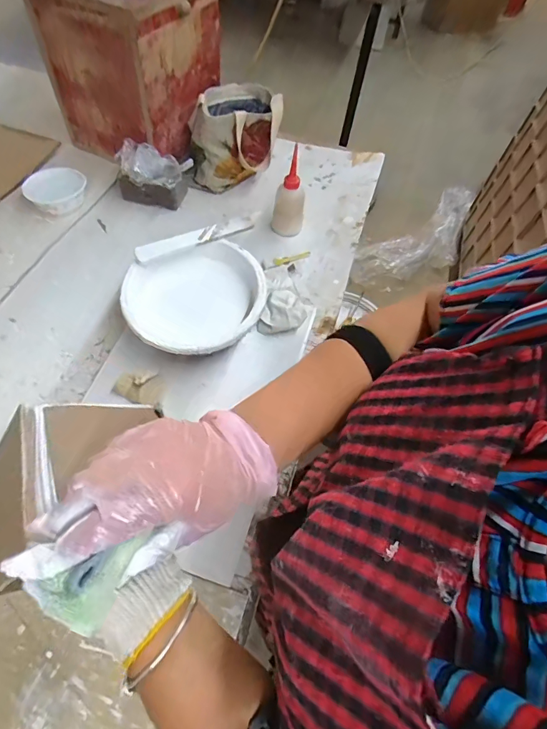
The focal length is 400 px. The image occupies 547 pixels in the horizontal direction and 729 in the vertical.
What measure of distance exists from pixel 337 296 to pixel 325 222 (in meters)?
0.196

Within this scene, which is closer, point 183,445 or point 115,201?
point 183,445

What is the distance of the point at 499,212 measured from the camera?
50.52 inches

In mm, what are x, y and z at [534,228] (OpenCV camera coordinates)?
(740, -388, 1129)

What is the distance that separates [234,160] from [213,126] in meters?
0.078

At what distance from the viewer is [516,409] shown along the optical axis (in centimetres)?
18.3

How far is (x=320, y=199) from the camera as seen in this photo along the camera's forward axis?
0.867m

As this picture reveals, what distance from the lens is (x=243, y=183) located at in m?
0.884

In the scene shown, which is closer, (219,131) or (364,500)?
(364,500)

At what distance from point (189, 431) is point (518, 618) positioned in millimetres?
195

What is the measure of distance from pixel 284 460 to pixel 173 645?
0.139 m

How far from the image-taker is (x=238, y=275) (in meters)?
0.657

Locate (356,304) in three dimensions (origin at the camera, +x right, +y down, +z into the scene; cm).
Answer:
(25.3, -18.5, 122.5)

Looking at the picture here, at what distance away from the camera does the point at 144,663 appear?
0.269m

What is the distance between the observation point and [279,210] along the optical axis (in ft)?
2.517

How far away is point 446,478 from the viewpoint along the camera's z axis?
0.605 feet

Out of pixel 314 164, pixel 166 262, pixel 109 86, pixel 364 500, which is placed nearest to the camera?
pixel 364 500

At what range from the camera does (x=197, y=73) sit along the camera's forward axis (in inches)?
30.80

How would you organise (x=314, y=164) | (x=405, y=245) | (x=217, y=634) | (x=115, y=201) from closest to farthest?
1. (x=217, y=634)
2. (x=115, y=201)
3. (x=314, y=164)
4. (x=405, y=245)

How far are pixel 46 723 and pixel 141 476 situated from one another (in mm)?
419

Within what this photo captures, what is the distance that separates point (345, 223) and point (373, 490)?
72.9 centimetres

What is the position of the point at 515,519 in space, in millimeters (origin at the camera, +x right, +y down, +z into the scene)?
(105, 67, 179)
